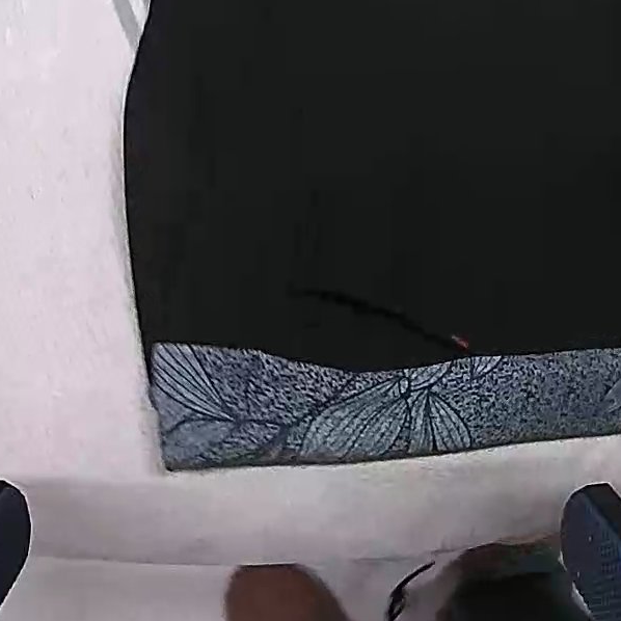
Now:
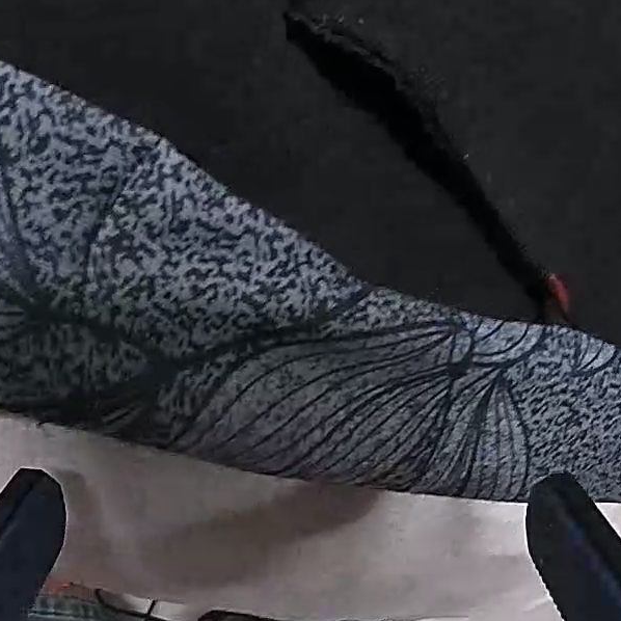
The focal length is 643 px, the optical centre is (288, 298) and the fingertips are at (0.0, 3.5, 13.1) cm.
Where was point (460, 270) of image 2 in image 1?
[401, 350]
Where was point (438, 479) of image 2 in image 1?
[419, 444]
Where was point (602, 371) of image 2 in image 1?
[491, 372]
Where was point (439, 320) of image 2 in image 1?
[390, 377]
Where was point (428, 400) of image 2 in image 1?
[398, 411]
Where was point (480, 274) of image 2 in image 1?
[414, 347]
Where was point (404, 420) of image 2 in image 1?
[390, 422]
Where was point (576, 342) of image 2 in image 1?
[471, 362]
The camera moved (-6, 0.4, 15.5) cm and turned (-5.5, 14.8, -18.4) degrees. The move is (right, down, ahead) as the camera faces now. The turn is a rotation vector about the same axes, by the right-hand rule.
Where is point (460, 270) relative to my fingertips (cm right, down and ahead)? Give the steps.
In image 1: (401, 350)
Lens distortion: small
With the camera's turn undone = (401, 350) rotated by (5.5, -14.8, 18.4) degrees = (224, 295)
Parallax in x = 224 - 460 = -236 px
Pixels from centre = 224 - 288 = -64 px
Depth = (focal length * move right - pixels from centre * move ahead) / parallax = (643 * (-6) - (-64) * 15.5) / (-236) = (-3858 - (-992)) / (-236) = -2866 / (-236) = 12.1 cm
Right of the camera = (x - centre x) * depth / focal length = (460 - 288) * 12.1 / 643 = 3.2 cm
Down from the camera = (y - centre y) * depth / focal length = (270 - 298) * 12.1 / 643 = -0.5 cm
From the fingertips = (right, down, depth) - fingertips = (3.2, -0.5, 12.1) - (0.0, 3.5, 13.1) = (3.2, -4.0, -1.0) cm
Between the fingers? no
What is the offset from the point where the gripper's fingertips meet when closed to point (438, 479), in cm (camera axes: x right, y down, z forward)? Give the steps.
In image 1: (419, 444)
Lens distortion: small
With the camera's turn undone = (419, 444) rotated by (5.5, -14.8, 18.4) degrees = (212, 386)
Parallax in x = 212 - 438 = -226 px
Pixels from centre = 212 - 288 = -76 px
Depth = (focal length * move right - pixels from centre * move ahead) / parallax = (643 * (-6) - (-76) * 15.5) / (-226) = (-3858 - (-1178)) / (-226) = -2680 / (-226) = 11.9 cm
Right of the camera ~ 2.9 cm
Down from the camera ~ 3.5 cm
From the fingertips = (right, down, depth) - fingertips = (2.9, 3.5, 11.9) - (0.0, 3.5, 13.1) = (2.9, 0.0, -1.2) cm
Between the fingers? maybe
